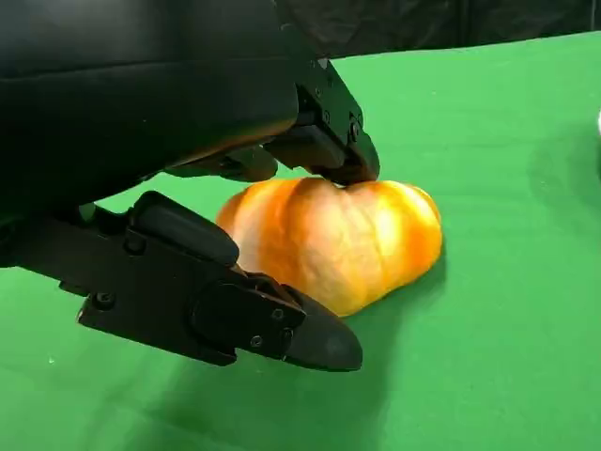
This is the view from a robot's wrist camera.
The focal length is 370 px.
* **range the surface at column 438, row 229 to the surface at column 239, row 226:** 8.0 cm.
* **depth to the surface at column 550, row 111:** 27.1 cm.
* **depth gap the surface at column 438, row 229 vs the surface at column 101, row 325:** 7.3 cm.
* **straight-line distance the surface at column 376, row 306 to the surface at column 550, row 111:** 22.3 cm.
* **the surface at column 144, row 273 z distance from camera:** 8.1 cm.
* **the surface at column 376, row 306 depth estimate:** 16.1 cm.
